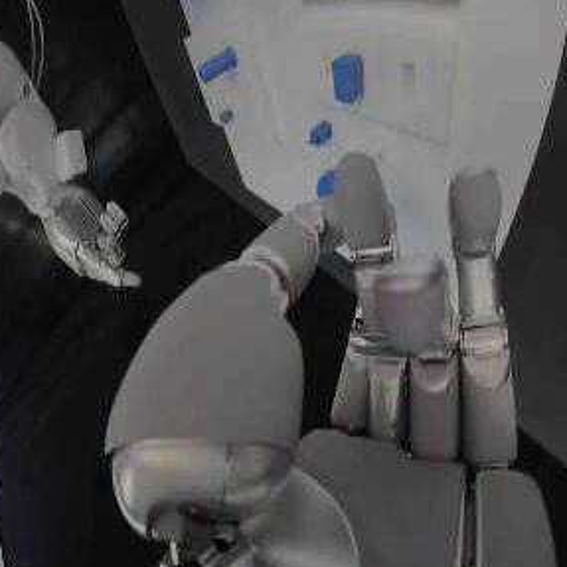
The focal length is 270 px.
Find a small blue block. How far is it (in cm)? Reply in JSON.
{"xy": [346, 70], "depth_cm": 13.7}
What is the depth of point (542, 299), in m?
0.15
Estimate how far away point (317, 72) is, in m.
0.18
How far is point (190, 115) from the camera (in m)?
0.46
